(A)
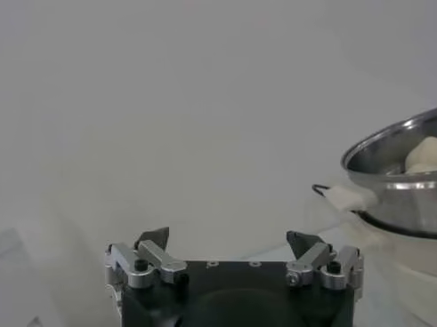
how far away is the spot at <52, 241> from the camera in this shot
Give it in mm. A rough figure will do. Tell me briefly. The camera is 729mm from the spot at <52, 241>.
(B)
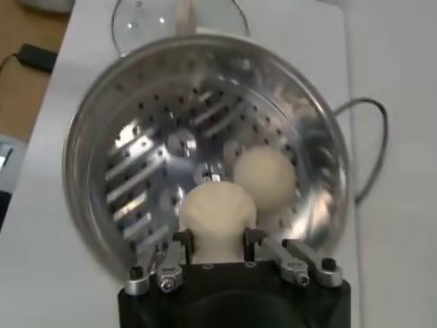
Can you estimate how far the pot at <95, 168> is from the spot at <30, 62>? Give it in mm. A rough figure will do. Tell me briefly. Close to 1262mm.
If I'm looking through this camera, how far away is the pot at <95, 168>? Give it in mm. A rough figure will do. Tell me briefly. About 311mm from the camera.
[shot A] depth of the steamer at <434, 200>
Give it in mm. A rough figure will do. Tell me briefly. 290mm from the camera.
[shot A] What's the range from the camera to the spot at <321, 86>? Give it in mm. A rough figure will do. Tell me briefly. Estimated at 658mm.
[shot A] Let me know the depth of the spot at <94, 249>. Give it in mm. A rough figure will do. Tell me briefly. Looks like 729mm.
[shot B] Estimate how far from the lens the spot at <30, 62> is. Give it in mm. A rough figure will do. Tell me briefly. Roughly 1260mm from the viewpoint.
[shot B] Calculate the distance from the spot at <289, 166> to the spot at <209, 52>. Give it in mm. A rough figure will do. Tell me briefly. Close to 160mm.
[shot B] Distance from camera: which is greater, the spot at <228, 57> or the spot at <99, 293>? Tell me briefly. The spot at <99, 293> is farther.
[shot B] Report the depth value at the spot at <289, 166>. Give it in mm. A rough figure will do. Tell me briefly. About 326mm.
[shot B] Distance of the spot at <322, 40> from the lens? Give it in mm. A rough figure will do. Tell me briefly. The spot at <322, 40> sits about 646mm away.
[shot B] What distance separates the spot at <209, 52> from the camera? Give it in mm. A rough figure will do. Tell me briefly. That's 345mm.
